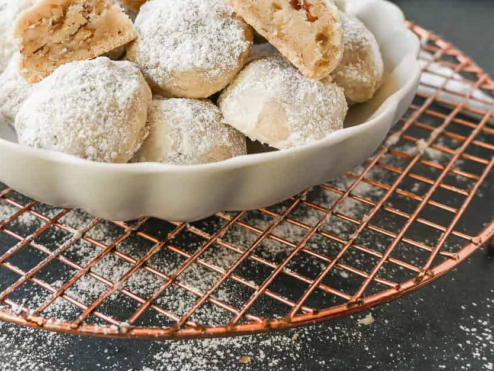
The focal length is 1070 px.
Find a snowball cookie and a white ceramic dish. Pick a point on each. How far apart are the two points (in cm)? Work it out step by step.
Snowball cookie: at (88, 111), depth ≈ 32.2 cm
White ceramic dish: at (130, 184), depth ≈ 30.9 cm
Gap across the image ≈ 2.4 cm
Depth gap = 32.2 - 30.9 = 1.3 cm
Straight-line distance = sqrt(gap across the image^2 + depth gap^2) = sqrt(2.4^2 + 1.3^2) = 2.7 cm
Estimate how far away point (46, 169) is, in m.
0.313
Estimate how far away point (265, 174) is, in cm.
31.5
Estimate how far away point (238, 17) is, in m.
0.354
